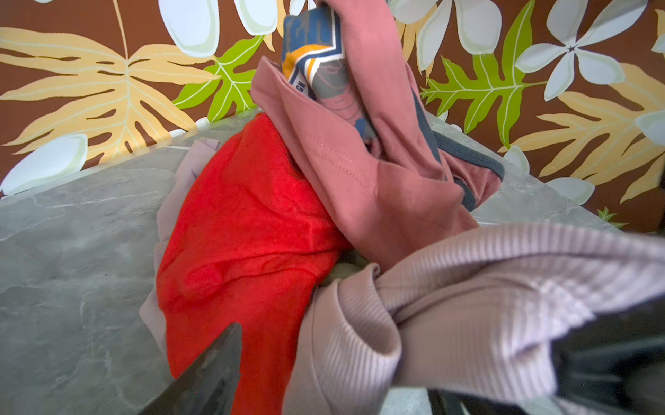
### How far is the red cloth located at (257, 244) laterally from where the fingertips are?
Options: 4.3 centimetres right | 4.3 centimetres left
4.3 centimetres left

### What's the image-vertical offset of the red cloth located at (257, 244) from the gripper's line in the wrist camera? Report lengths in centimeters.
0.5 centimetres up

### How far is the red cloth located at (257, 244) beyond where the jaws currently end, along the gripper axis?
Options: 2.0 centimetres | 1.2 centimetres | 3.3 centimetres | 5.4 centimetres
5.4 centimetres

